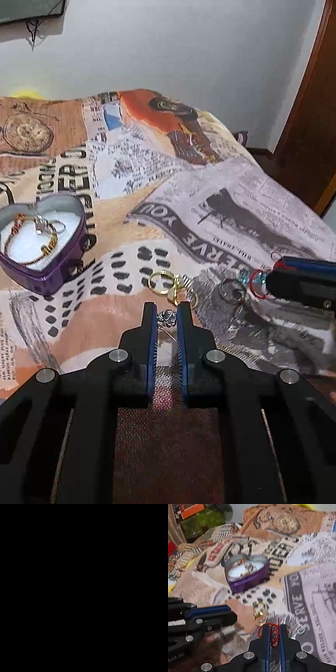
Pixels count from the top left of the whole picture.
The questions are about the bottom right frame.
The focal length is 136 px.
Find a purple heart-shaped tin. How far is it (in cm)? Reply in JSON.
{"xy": [247, 576], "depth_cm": 25.7}
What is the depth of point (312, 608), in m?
0.189
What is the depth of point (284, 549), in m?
0.346
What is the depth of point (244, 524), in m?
0.561
